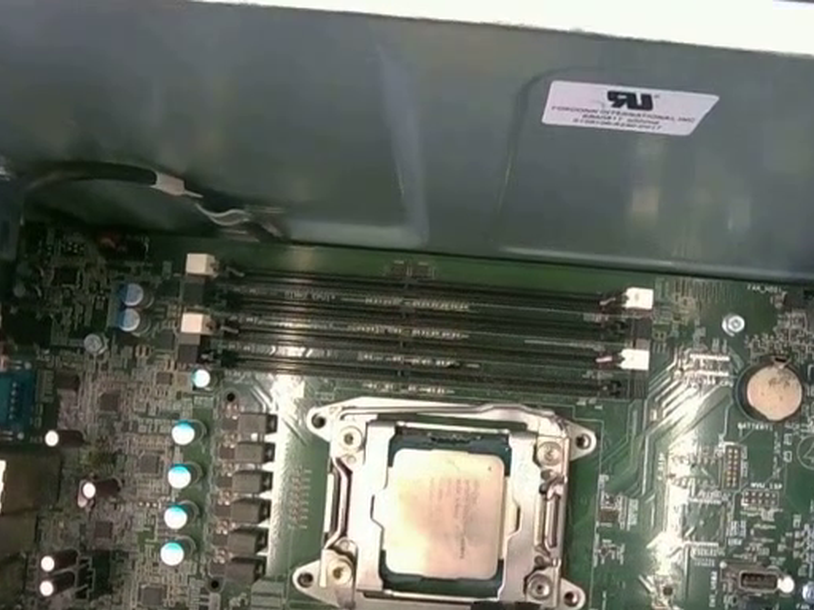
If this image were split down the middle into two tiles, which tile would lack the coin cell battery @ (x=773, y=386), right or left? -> left
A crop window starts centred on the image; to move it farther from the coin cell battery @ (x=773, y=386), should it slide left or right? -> left
